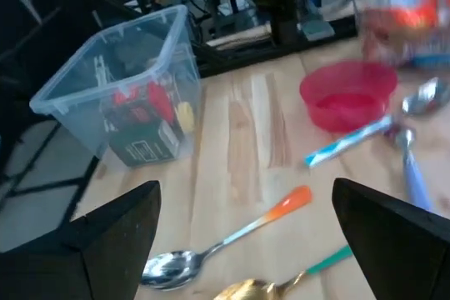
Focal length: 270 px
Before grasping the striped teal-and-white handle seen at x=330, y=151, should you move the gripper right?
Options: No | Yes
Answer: Yes
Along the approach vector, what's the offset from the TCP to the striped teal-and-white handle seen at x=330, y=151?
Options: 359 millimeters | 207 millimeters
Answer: 207 millimeters
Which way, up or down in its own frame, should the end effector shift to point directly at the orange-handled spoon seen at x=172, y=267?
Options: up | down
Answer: down
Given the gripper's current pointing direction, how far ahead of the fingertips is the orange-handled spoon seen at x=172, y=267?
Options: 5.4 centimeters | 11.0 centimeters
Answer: 11.0 centimeters
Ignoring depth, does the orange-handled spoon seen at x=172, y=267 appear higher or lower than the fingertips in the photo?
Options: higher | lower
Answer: lower
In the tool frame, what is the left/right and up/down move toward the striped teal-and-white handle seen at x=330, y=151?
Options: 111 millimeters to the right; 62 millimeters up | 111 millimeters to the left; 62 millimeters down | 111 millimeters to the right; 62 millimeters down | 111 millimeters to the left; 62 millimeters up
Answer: 111 millimeters to the right; 62 millimeters down
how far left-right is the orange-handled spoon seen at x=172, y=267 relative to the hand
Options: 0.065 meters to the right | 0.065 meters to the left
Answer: 0.065 meters to the left
